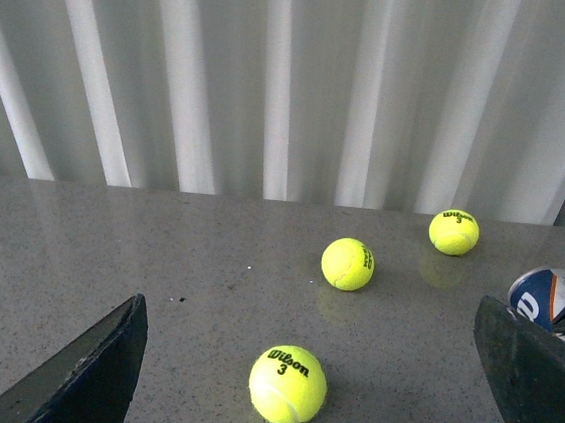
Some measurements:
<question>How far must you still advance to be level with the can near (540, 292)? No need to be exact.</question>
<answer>Approx. 23 centimeters.</answer>
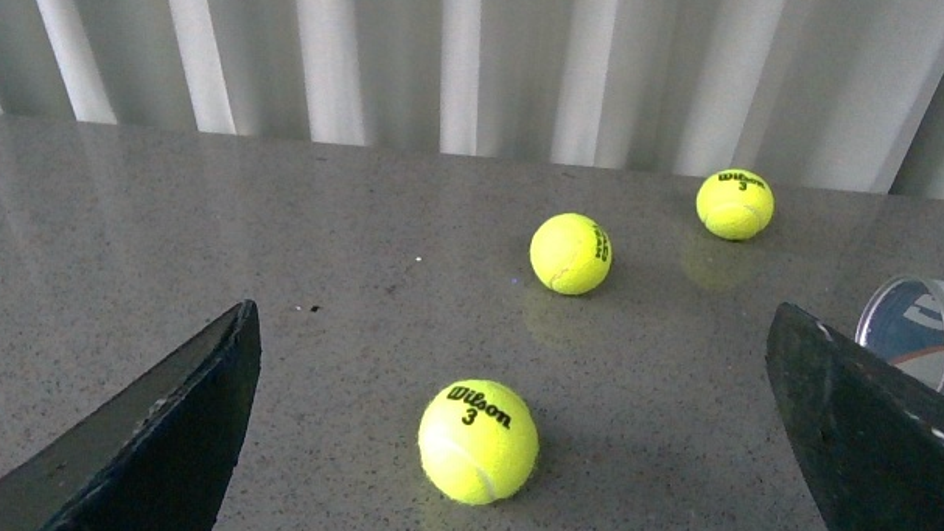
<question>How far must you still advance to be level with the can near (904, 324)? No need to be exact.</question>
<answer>Approx. 22 centimeters.</answer>
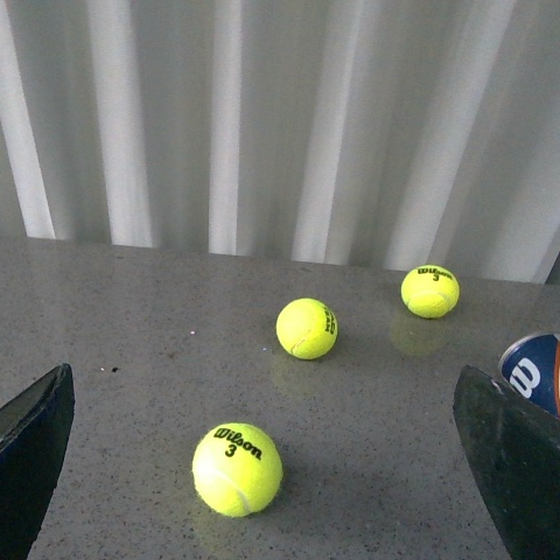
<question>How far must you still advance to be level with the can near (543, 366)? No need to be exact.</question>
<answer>Approx. 23 centimeters.</answer>
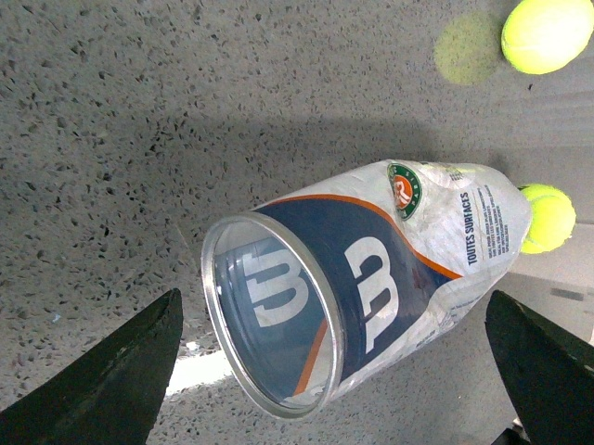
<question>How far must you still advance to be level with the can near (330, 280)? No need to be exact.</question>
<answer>Approx. 1 centimeter.</answer>
